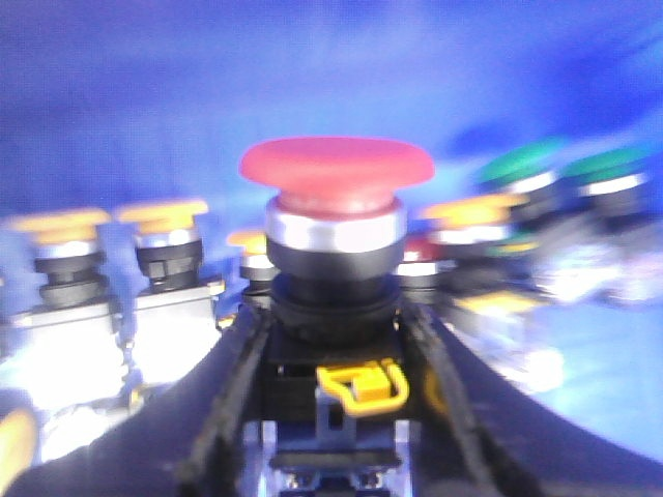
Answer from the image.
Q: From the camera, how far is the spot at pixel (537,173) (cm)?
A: 23.7 centimeters.
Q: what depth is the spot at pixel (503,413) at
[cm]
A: 7.5 centimeters.
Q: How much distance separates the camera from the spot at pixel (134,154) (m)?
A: 0.235 meters.
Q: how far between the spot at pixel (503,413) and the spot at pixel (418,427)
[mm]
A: 30 millimeters.
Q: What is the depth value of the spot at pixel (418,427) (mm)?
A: 101 millimeters.
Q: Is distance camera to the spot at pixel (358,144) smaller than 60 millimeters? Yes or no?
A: No.
